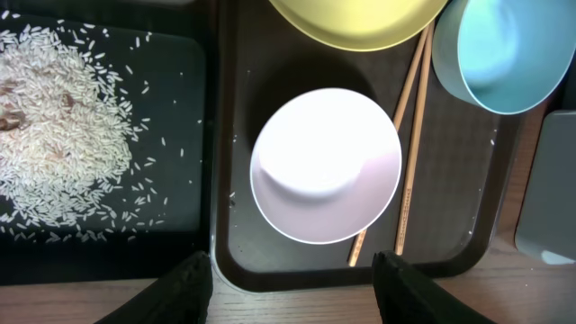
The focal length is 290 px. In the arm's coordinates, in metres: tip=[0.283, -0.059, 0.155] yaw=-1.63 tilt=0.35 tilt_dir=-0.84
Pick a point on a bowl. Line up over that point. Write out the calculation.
Bowl: at (327, 160)
Spot straight below the gripper: (241, 163)
Gap right in the image ≈ 0.076 m
Gap up in the image ≈ 0.001 m
Image right, in the arm's axes = (cos(yaw), sin(yaw)) = (cos(-1.63), sin(-1.63)) = (-0.059, -0.998)
Image up, in the arm's axes = (-sin(yaw), cos(yaw)) = (0.998, -0.059)
Move = gap right × image right + gap up × image up = 0.076 × (-0.059, -0.998) + 0.001 × (0.998, -0.059) = (-0.003, -0.076) m
New position = tip + move = (0.283, -0.059) + (-0.003, -0.076) = (0.280, -0.135) m
Distance to move = √((-0.003)² + (-0.076)²) = 0.076 m
Lined up before moving (within 0.02 m)? 0.076 ≥ 0.02, so no
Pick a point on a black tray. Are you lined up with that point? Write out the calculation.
Black tray: at (279, 64)
Spot straight below the gripper: (241, 163)
Gap right in the image ≈ 0.032 m
Gap up in the image ≈ 0.081 m
Image right, in the arm's axes = (cos(yaw), sin(yaw)) = (cos(-1.63), sin(-1.63)) = (-0.059, -0.998)
Image up, in the arm's axes = (-sin(yaw), cos(yaw)) = (0.998, -0.059)
Move = gap right × image right + gap up × image up = 0.032 × (-0.059, -0.998) + 0.081 × (0.998, -0.059) = (0.079, -0.037) m
New position = tip + move = (0.283, -0.059) + (0.079, -0.037) = (0.362, -0.096) m
Distance to move = √(0.079² + (-0.037)²) = 0.087 m
Lined up (within 0.02 m)? 0.087 ≥ 0.02, so no
